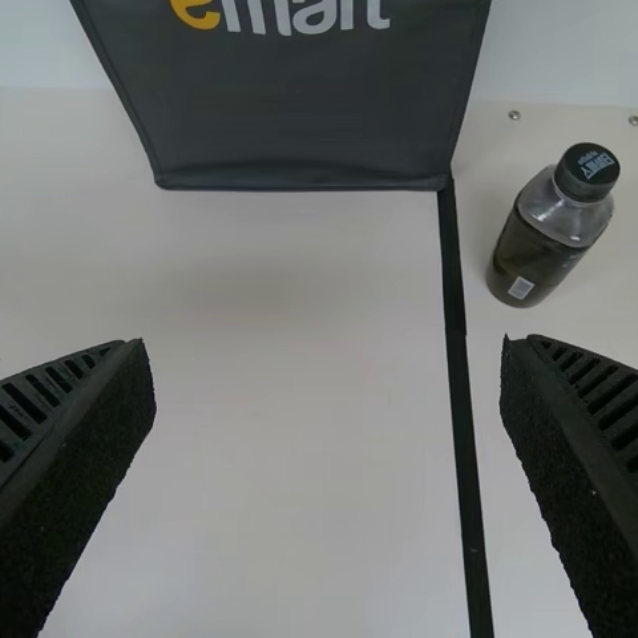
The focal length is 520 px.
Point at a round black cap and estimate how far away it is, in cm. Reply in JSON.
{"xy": [589, 166], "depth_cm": 34.8}
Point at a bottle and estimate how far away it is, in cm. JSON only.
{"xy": [562, 212], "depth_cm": 36.9}
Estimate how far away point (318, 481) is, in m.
0.412
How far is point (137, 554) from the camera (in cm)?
38.4
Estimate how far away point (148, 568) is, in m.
0.381
